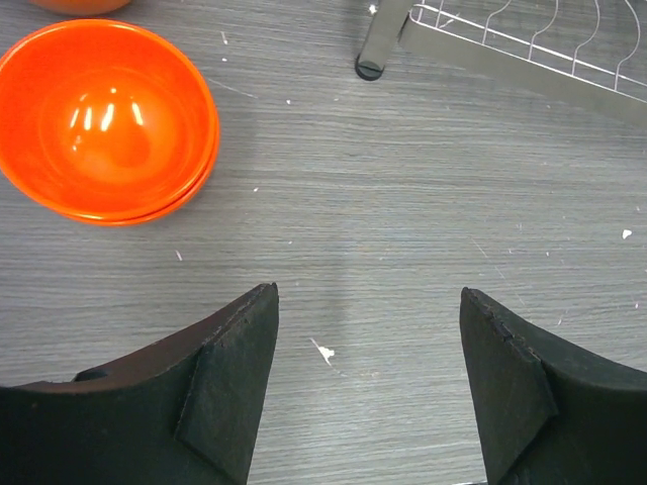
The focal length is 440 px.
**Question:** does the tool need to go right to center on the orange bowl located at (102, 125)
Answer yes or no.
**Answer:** No.

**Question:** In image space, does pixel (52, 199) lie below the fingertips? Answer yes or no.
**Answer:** No.

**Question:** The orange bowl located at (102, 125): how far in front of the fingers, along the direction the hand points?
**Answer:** The remaining forward travel before the fingers are even with the orange bowl located at (102, 125) is 0.134 m.

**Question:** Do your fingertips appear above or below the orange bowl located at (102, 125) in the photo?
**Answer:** In the photo, the fingertips are below the orange bowl located at (102, 125).

